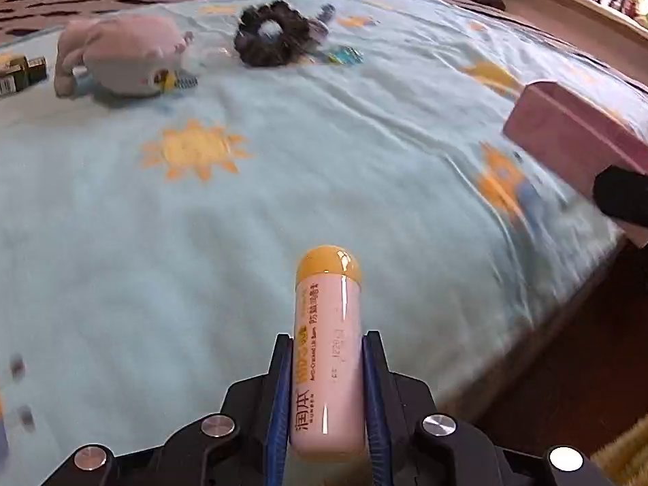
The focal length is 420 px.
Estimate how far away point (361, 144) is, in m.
0.243
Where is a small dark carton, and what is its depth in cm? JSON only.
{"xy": [4, 79], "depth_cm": 25.9}
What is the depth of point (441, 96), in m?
0.305
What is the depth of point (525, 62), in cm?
49.2
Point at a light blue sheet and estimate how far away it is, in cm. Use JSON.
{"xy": [124, 225], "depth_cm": 17.2}
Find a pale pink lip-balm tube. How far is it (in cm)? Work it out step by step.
Position in the image: (327, 347)
Edge pixels: (293, 352), (361, 350)
Size in the image = √((361 − 293)² + (352 − 350)²) = 68 px
Real size ≈ 1.8 cm
Depth = focal length × real size / size in the image = 420 × 1.8 / 68 = 11.1 cm
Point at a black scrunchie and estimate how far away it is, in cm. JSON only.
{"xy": [275, 32], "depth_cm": 32.3}
